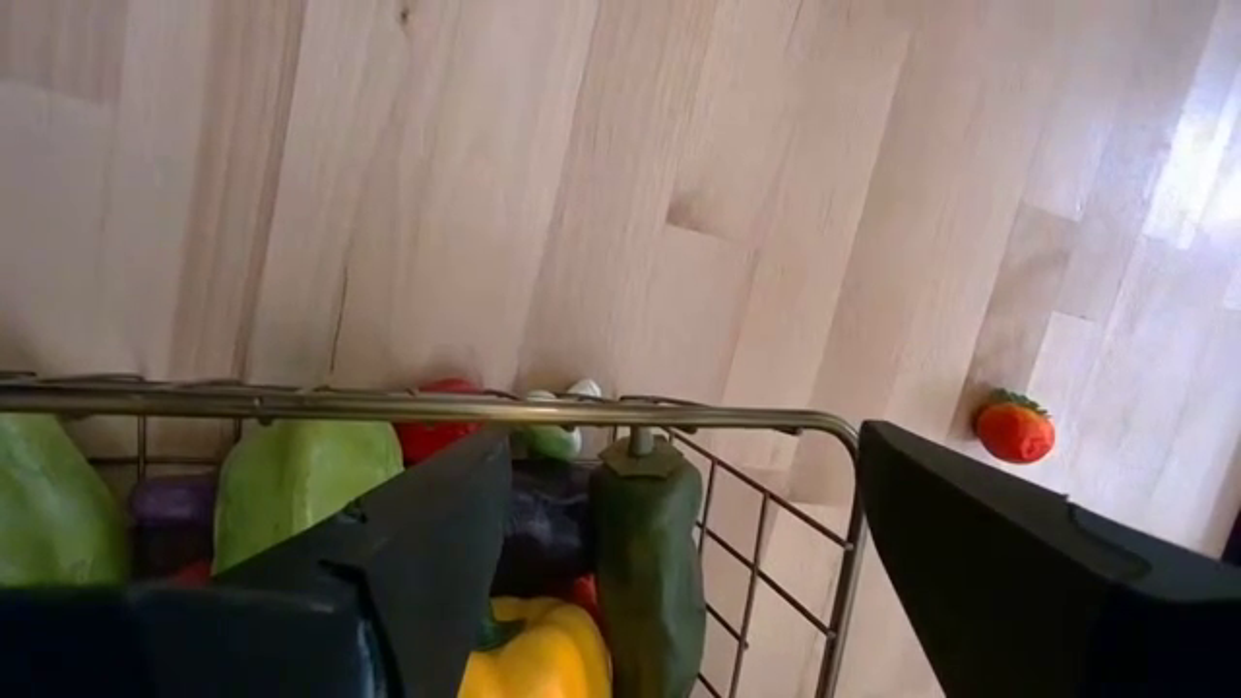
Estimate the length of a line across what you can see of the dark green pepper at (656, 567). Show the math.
True size ~ 3.3 cm
Edges: (598, 569), (699, 566)
Apparent size = sqrt((699 - 598)**2 + (569 - 566)**2) = 101 px
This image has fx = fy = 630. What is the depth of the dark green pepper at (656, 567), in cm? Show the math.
Distance from the camera = focal length * true size / apparent size = 630 * 3.3 / 101 = 20.6 cm
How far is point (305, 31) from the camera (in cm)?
20.7
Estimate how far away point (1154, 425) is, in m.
0.40
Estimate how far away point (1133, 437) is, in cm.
39.2
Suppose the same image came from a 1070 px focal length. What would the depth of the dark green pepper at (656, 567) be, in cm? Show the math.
Distance from the camera = focal length * true size / apparent size = 1070 * 3.3 / 101 = 35.0 cm
